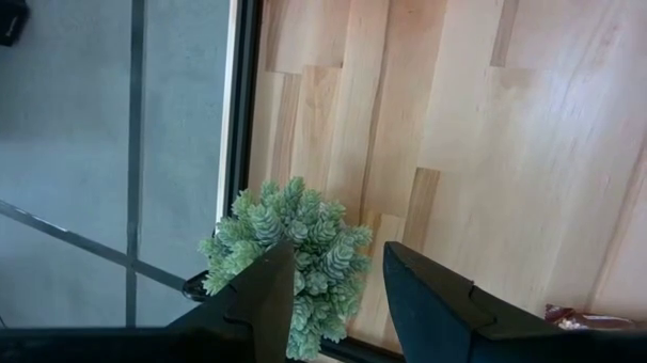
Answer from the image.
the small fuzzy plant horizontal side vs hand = Left.
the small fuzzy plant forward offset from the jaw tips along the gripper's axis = 6.5 inches.
